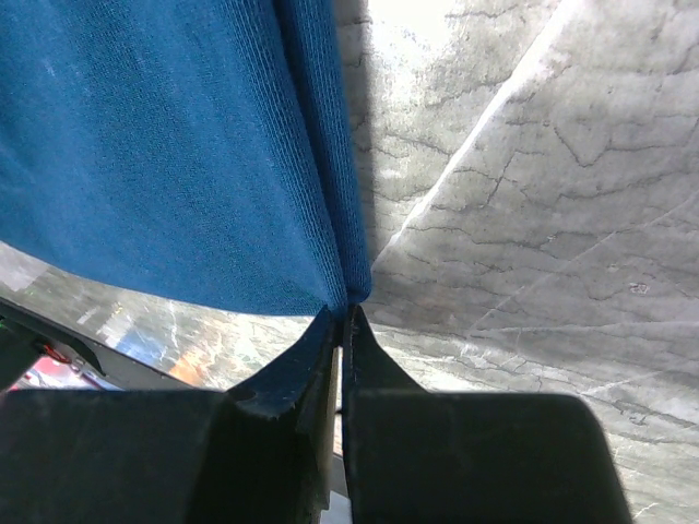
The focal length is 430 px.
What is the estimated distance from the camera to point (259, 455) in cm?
4.7

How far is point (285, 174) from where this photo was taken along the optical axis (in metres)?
0.101

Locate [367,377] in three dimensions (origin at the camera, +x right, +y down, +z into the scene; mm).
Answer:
(2, 23, 85)

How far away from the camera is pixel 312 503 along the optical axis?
0.076 m

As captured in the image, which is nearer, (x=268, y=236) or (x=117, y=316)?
(x=268, y=236)

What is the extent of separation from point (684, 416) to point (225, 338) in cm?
19.9

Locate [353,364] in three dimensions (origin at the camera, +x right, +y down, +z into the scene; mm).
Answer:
(-1, 22, 92)

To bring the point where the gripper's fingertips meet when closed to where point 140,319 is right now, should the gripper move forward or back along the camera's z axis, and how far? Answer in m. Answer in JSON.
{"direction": "forward", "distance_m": 0.127}

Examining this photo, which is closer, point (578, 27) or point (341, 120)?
point (578, 27)

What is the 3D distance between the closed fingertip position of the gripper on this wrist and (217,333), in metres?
0.109

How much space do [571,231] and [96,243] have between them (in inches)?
7.23

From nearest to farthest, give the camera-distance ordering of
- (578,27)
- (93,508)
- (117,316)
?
(93,508) → (578,27) → (117,316)

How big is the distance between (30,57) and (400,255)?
114mm

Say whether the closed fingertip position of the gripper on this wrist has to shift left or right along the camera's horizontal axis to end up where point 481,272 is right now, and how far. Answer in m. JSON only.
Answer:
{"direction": "right", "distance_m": 0.037}

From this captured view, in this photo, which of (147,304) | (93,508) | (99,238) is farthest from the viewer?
(147,304)

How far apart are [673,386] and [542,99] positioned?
0.089 m

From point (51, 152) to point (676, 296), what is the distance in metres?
0.188

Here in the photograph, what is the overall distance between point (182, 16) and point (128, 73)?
0.030 meters

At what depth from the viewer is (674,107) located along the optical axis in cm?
6.6

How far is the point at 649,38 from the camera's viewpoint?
6.1 cm

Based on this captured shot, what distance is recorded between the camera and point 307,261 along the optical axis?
0.125 m

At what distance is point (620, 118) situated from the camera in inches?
2.76

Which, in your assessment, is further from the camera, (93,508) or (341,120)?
(341,120)

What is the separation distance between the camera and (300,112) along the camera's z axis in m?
0.093

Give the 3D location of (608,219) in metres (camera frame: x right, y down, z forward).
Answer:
(0.050, -0.008, 0.084)

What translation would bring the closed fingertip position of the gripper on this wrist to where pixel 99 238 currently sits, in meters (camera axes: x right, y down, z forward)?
(-0.103, -0.027, 0.029)

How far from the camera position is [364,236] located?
11.5 centimetres
